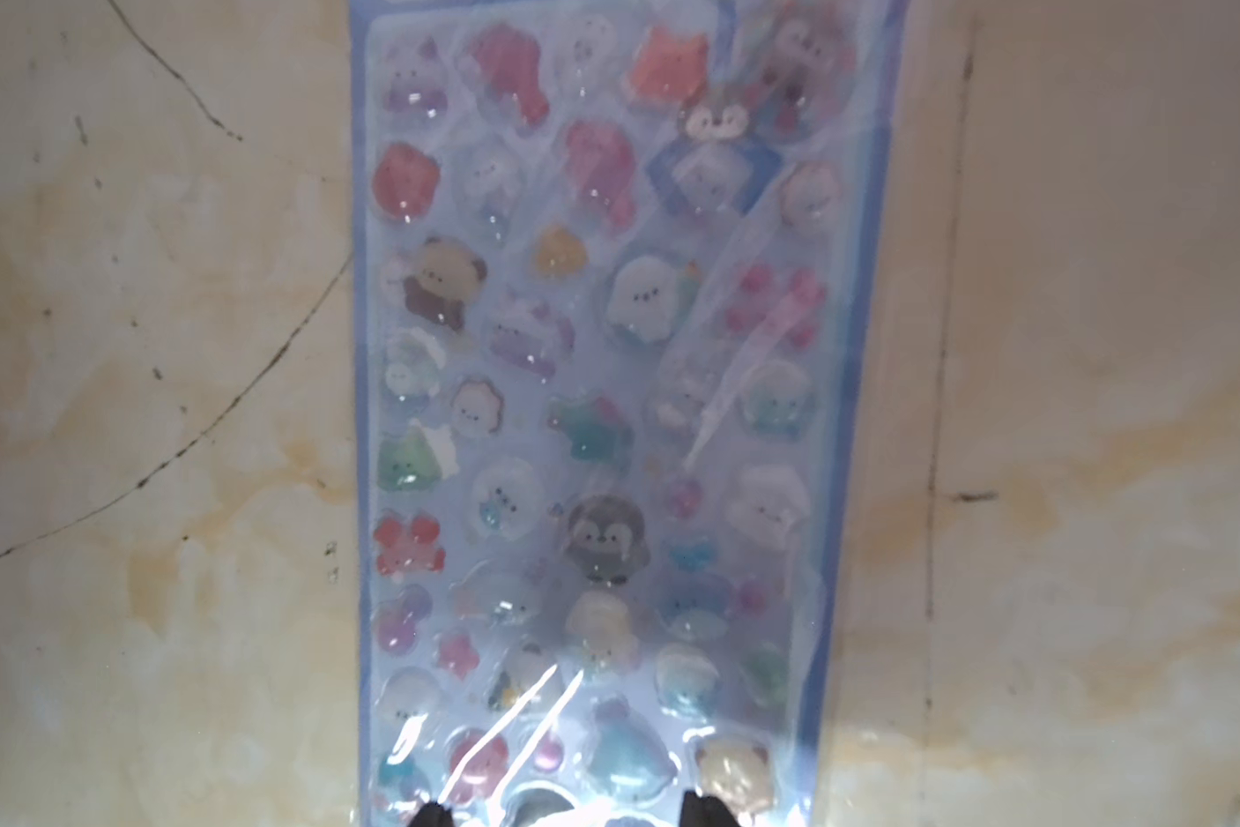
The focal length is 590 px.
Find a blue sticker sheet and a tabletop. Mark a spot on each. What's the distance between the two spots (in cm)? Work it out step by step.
Blue sticker sheet: at (614, 399), depth ≈ 11.1 cm
Tabletop: at (1117, 536), depth ≈ 9.4 cm
Gap across the image ≈ 8.2 cm
Depth gap = 11.1 − 9.4 = 1.7 cm
Straight-line distance = √(gap across the image² + depth gap²) = √(8.2² + 1.7²) = 8.4 cm
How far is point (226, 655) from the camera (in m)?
0.144
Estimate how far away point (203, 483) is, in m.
0.138
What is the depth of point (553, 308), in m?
0.111
